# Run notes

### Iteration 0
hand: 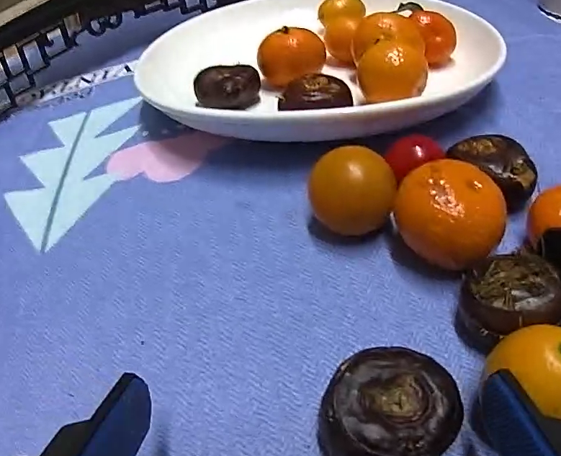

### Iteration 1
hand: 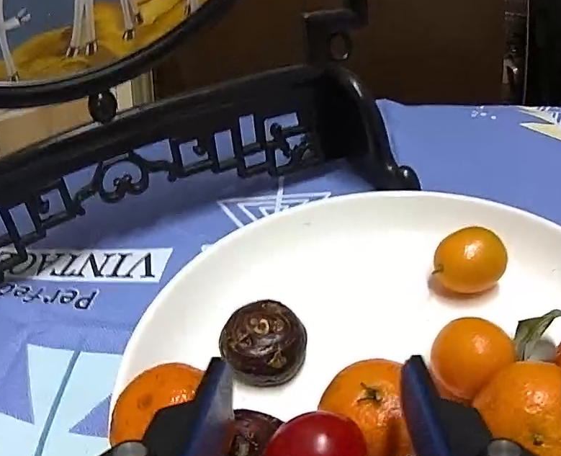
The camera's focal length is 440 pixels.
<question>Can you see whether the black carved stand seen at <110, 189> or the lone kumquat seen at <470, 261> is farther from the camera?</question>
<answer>the black carved stand</answer>
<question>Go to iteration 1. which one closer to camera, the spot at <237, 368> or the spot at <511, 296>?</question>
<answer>the spot at <237, 368></answer>
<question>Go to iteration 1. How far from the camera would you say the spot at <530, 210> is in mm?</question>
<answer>294 mm</answer>
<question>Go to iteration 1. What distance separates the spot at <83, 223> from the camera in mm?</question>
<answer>342 mm</answer>
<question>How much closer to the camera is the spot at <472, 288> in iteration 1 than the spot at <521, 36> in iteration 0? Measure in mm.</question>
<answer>137 mm</answer>
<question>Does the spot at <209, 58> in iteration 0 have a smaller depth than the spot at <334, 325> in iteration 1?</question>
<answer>no</answer>
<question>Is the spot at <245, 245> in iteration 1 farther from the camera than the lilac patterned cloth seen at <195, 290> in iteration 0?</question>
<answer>yes</answer>
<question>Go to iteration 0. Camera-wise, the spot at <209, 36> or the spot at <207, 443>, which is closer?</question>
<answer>the spot at <207, 443></answer>
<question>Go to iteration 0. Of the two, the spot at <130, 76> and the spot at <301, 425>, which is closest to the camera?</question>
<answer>the spot at <301, 425></answer>
